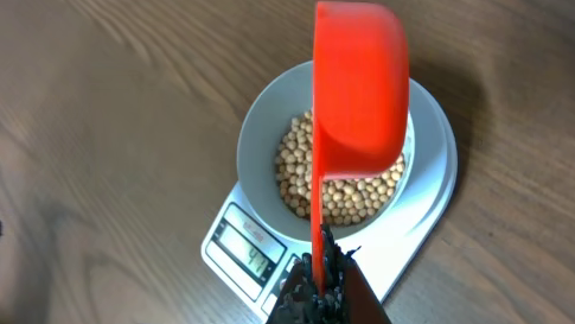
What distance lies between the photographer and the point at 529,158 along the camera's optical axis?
0.26 meters

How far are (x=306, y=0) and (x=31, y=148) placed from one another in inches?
15.82

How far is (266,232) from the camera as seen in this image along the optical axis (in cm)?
31.6

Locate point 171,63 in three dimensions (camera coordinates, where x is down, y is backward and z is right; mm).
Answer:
(-109, -431, -127)

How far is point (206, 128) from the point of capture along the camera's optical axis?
1.283 ft

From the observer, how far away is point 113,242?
41.9 cm

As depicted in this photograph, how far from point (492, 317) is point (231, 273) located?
201mm

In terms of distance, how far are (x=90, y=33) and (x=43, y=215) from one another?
0.23m

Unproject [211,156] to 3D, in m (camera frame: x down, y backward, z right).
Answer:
(-0.006, -0.382, -0.073)

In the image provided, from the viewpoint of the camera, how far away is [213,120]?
38.9cm

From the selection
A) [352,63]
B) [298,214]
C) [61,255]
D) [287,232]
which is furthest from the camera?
[61,255]

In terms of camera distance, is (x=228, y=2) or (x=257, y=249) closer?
(x=257, y=249)

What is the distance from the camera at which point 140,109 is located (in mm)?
439

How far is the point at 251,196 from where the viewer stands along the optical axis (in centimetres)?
25.8

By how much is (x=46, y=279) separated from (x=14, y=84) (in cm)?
28.5

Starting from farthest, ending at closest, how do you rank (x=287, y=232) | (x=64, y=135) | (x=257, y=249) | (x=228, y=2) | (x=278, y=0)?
(x=64, y=135) → (x=228, y=2) → (x=278, y=0) → (x=257, y=249) → (x=287, y=232)

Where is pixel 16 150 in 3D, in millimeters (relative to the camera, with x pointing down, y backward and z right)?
(-16, -529, -357)

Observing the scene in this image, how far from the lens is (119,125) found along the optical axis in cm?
45.0

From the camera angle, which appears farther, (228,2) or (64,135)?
(64,135)

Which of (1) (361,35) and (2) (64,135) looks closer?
(1) (361,35)

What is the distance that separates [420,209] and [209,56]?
27.3cm

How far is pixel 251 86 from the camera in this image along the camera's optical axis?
1.236 ft

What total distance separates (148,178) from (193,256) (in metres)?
0.10
